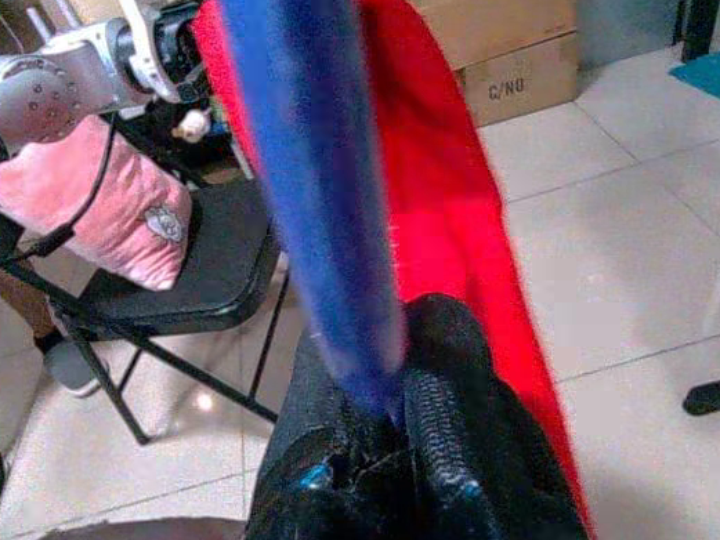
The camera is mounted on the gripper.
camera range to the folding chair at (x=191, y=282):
0.988 m.
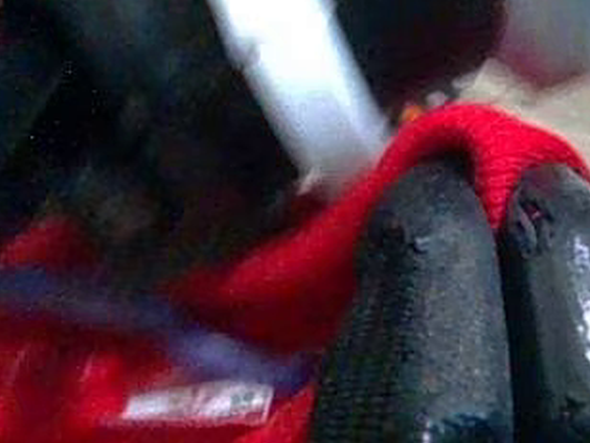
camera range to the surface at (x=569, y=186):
0.074 m.
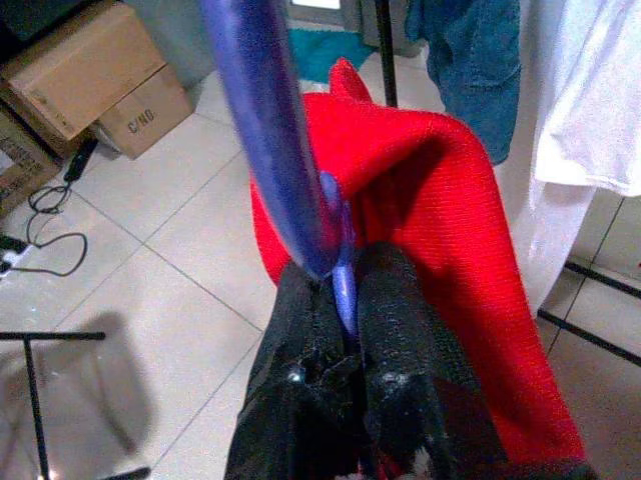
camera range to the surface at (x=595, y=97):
0.374 m.
